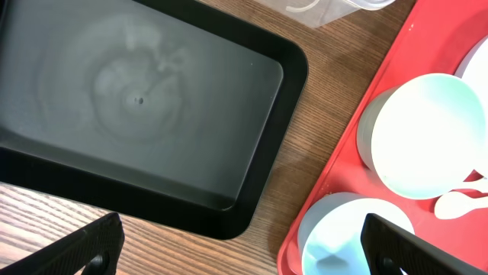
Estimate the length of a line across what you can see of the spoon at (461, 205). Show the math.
Physical size ≈ 3.0 cm
Edge pixels: (461, 192), (461, 216)
Size in pixels = 216 - 192 = 24 px
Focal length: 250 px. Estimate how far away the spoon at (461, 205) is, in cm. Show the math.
Depth = focal length × physical size / size in pixels = 250 × 3.0 / 24 = 31.2 cm
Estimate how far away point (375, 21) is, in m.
0.254
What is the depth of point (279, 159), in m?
0.265
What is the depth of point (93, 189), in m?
0.226
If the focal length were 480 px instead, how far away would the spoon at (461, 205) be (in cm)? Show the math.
Depth = focal length × physical size / size in pixels = 480 × 3.0 / 24 = 60.0 cm
